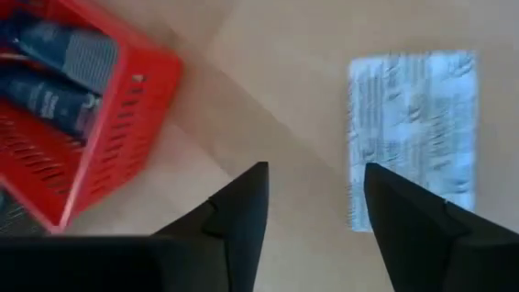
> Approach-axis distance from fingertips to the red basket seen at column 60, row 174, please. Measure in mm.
About 66 mm
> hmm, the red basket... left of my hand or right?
Left
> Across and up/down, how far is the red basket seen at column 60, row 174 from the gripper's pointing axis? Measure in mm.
Left: 156 mm and down: 38 mm
